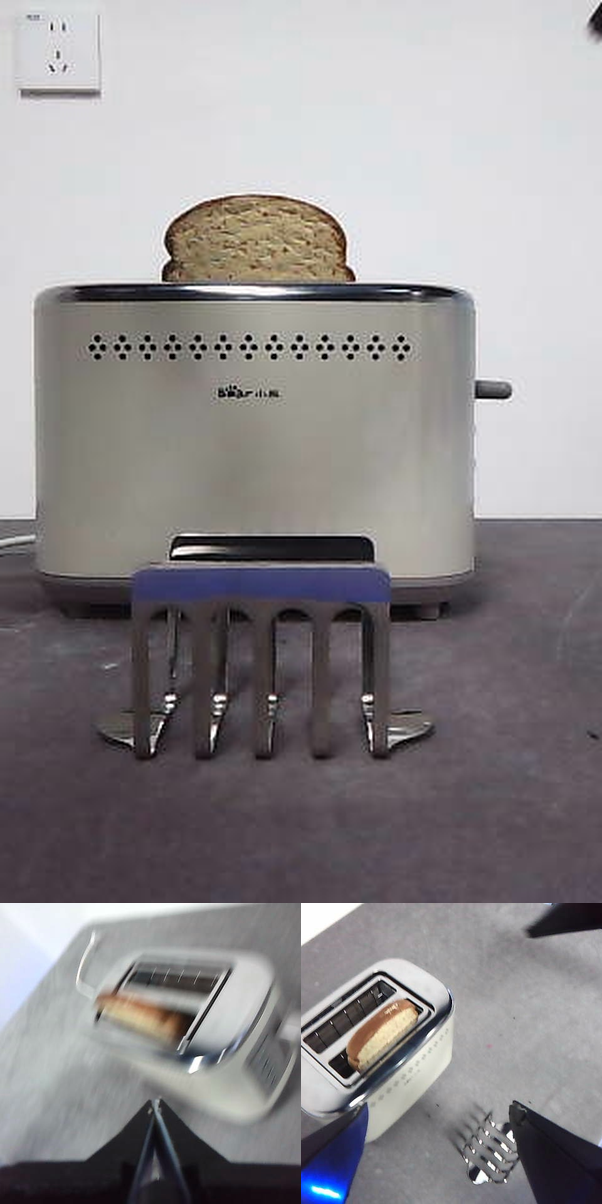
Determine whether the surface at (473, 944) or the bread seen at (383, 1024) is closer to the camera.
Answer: bread seen at (383, 1024)
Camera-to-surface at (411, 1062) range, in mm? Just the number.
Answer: 376
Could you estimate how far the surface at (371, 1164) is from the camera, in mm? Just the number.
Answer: 86
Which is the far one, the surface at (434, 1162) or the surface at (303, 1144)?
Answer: surface at (434, 1162)
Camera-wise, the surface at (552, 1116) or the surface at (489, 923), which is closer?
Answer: surface at (552, 1116)
